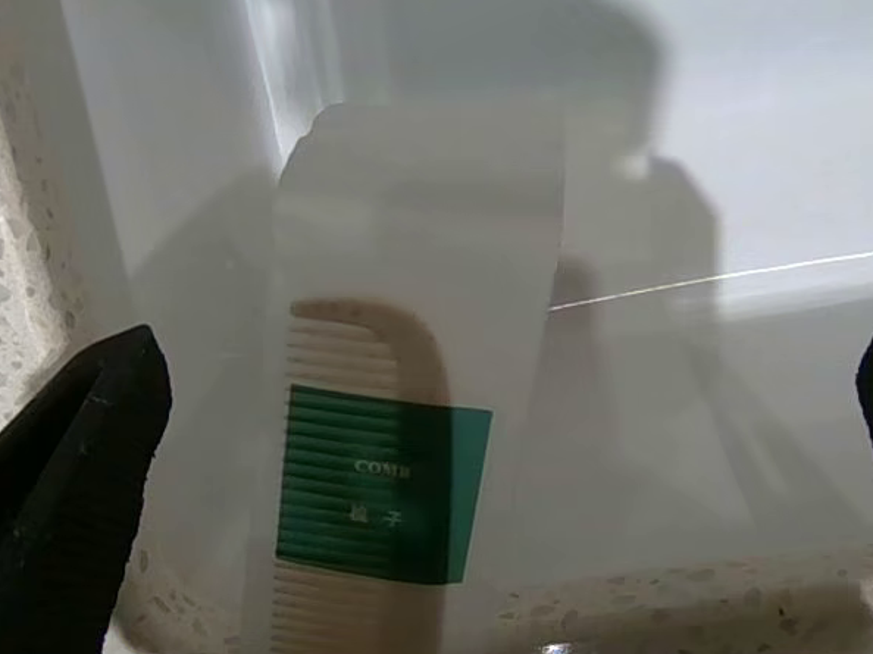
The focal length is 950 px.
Jaw opening for the green label (inches)? A rough figure will do. -> It's about 1 in across.
